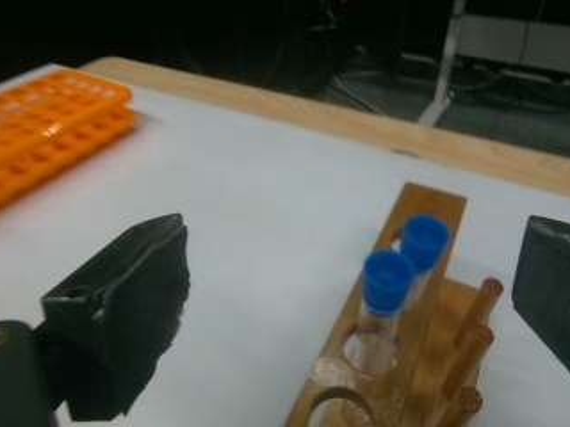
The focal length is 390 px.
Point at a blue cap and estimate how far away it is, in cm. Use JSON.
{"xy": [389, 271], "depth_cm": 12.7}
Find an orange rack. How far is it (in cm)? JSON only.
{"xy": [24, 132], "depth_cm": 35.4}
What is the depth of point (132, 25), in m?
1.439
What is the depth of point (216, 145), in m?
0.411
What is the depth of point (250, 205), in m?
0.338
